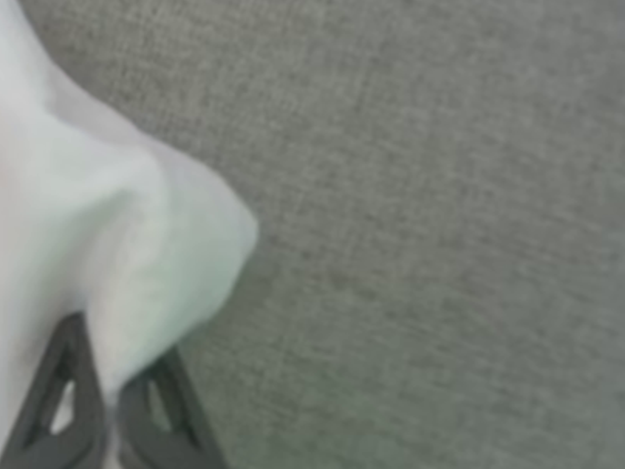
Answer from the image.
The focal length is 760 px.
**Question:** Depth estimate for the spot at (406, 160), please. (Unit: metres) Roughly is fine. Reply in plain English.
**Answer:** The estimated depth of the spot at (406, 160) from the camera is 0.13 metres.

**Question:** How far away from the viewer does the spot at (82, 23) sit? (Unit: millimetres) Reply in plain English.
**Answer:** Relative to the camera, the spot at (82, 23) sits at a depth of 123 millimetres.

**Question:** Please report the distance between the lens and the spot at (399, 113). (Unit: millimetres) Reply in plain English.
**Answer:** The distance from the camera to the spot at (399, 113) is 136 millimetres.

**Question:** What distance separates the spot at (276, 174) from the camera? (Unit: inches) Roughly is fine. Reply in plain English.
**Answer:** The distance between the lens and the spot at (276, 174) is 5 inches.

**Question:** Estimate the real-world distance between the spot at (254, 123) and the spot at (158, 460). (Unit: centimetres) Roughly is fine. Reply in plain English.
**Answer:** The distance separating the spot at (254, 123) and the spot at (158, 460) is roughly 7 centimetres.

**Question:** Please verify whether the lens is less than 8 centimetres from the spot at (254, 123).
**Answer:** Nope

